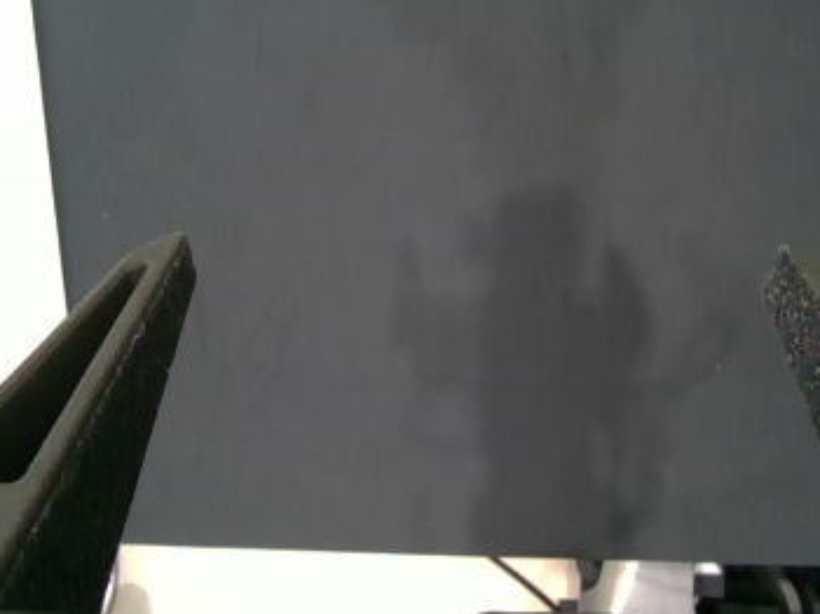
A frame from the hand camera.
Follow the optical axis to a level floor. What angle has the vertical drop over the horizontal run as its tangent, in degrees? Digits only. 77
